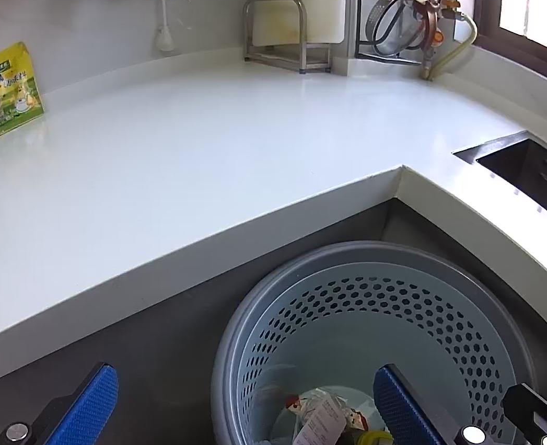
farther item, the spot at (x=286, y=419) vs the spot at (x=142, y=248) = spot at (x=286, y=419)
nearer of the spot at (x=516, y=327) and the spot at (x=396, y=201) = spot at (x=516, y=327)
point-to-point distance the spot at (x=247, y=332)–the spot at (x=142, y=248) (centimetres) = 10
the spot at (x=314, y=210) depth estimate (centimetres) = 24
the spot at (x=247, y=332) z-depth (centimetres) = 23
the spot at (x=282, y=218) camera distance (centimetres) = 23
